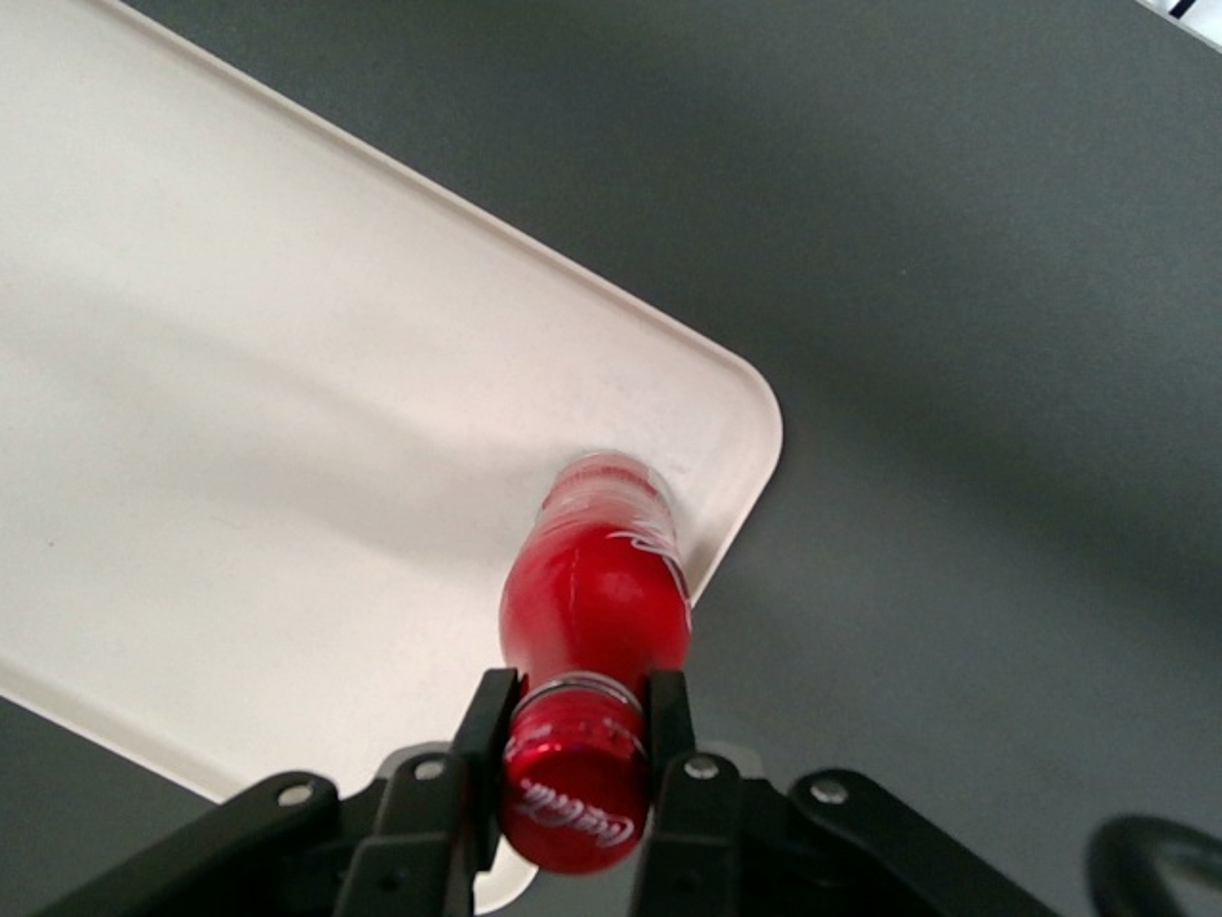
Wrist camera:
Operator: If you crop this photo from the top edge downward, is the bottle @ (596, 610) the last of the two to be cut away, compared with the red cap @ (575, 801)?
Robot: no
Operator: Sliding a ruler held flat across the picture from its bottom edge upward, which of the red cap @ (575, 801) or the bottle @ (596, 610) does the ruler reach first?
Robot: the red cap
